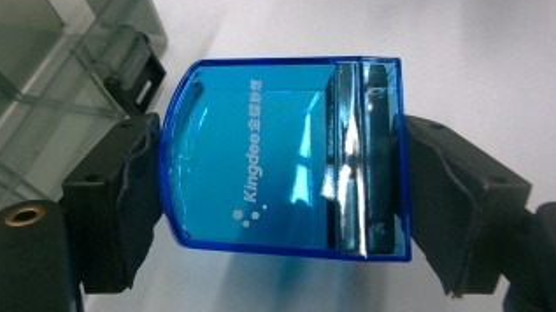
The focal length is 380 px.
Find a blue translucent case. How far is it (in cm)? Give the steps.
Pixel: (285, 174)
Endpoints: (160, 159), (406, 159)
Apparent size = 406 − 160 = 246 px
Actual size ≈ 5.9 cm
Depth = focal length × actual size ÷ apparent size = 380 × 5.9 ÷ 246 = 9.1 cm
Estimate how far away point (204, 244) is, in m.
0.091
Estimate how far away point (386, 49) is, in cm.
16.2
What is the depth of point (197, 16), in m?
0.193
